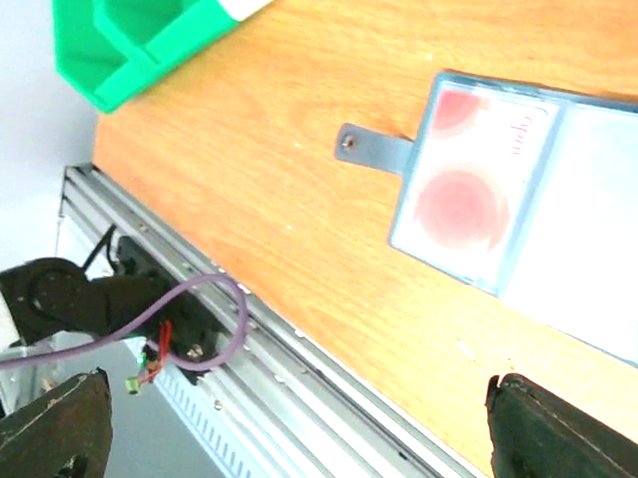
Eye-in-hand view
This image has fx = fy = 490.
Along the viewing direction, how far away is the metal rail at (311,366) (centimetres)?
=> 35.9 cm.
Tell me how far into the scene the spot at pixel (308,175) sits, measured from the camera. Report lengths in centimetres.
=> 34.4 cm.
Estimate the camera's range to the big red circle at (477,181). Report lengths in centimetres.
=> 24.8 cm.
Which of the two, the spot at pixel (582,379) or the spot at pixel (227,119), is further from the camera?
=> The spot at pixel (227,119).
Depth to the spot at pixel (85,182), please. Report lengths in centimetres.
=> 63.5 cm.
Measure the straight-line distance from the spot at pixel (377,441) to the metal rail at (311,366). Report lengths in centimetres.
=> 7.1 cm.
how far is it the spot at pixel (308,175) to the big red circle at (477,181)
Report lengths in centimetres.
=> 13.2 cm.
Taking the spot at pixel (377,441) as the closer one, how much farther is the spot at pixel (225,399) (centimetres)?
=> 9.9 cm.
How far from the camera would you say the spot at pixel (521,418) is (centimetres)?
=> 8.3 cm.
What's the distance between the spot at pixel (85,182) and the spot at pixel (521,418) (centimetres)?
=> 66.3 cm.
